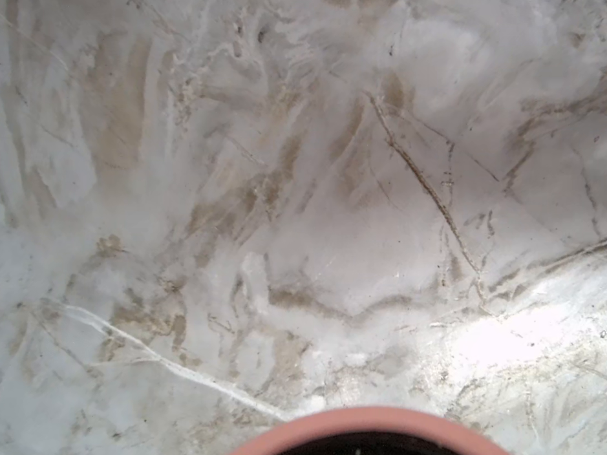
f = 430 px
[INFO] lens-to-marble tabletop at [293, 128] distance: 19.7cm
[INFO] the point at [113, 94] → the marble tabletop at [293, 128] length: 7.8cm
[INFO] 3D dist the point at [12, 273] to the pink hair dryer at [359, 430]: 22.4cm
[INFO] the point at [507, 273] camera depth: 19.6cm
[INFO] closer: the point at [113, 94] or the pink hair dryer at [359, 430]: the pink hair dryer at [359, 430]
